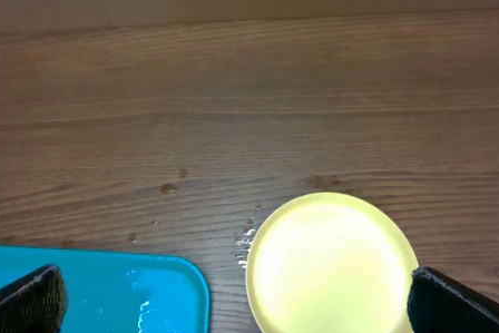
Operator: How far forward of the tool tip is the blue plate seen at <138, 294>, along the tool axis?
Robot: 0.24 meters
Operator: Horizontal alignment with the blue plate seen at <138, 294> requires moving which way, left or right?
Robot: Left
